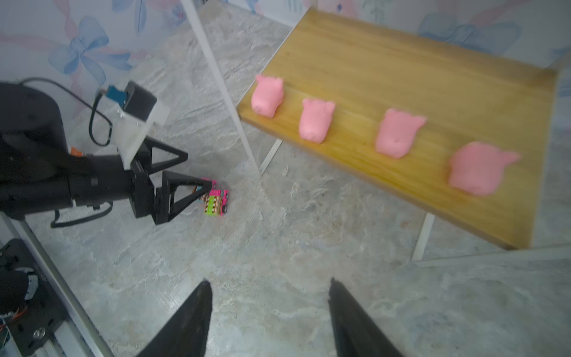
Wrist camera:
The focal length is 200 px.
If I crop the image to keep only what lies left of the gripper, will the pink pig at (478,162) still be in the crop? no
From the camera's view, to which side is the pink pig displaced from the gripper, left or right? right
